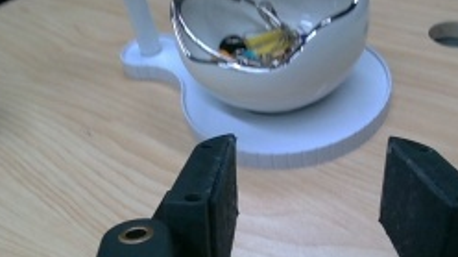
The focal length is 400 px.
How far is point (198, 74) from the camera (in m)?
0.27
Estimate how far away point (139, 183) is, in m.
0.28
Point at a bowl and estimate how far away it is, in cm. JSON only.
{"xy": [268, 8], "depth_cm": 31.9}
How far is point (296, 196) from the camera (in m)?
0.26
